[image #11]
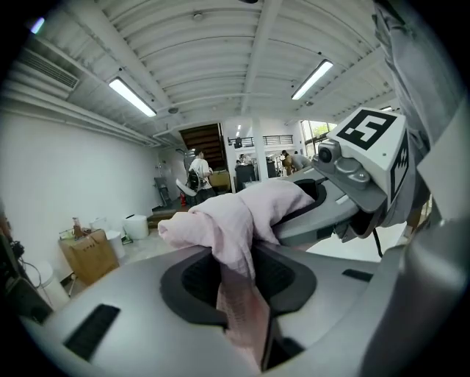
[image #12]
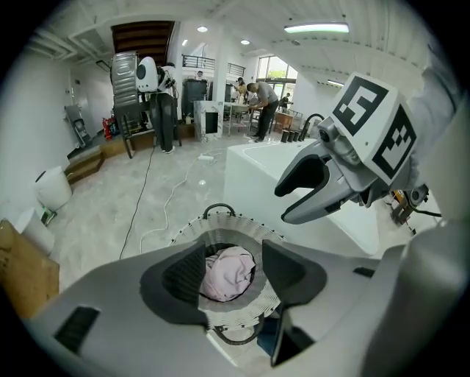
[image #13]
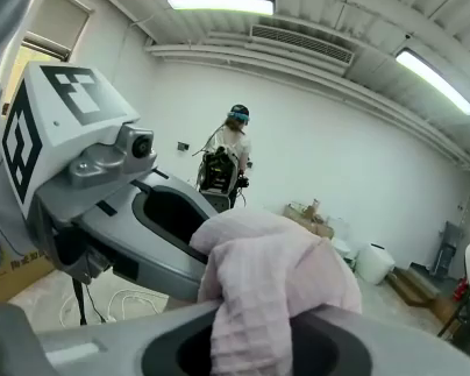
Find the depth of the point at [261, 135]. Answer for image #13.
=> Along the camera's viewing axis, the point at [261, 135] is 272cm out.
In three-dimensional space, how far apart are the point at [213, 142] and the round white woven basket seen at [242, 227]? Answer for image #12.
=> The real-world distance between the point at [213, 142] and the round white woven basket seen at [242, 227] is approximately 209cm.
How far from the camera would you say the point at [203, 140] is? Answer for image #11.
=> The point at [203, 140] appears at a camera distance of 371cm.
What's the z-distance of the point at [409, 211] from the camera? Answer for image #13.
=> The distance from the camera to the point at [409, 211] is 216cm.
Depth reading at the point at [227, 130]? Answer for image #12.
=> The point at [227, 130] sits 295cm from the camera.
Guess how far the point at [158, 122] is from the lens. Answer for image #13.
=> The point at [158, 122] lies at roughly 314cm from the camera.
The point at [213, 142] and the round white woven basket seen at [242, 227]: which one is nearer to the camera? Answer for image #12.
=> Weighing the point at [213, 142] against the round white woven basket seen at [242, 227] for camera distance, the nearer is the round white woven basket seen at [242, 227].
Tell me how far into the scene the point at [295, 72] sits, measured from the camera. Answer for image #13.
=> Along the camera's viewing axis, the point at [295, 72] is 219cm out.
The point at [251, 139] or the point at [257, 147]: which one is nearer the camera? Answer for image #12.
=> The nearer to the camera, of the point at [251, 139] and the point at [257, 147], is the point at [257, 147].
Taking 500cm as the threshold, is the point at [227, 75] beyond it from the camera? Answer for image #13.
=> Nope
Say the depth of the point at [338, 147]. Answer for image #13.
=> The depth of the point at [338, 147] is 243cm.
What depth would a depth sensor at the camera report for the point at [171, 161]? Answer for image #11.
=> In camera coordinates, the point at [171, 161] has a depth of 460cm.
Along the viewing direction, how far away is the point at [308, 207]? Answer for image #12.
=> The depth at the point at [308, 207] is 11cm.
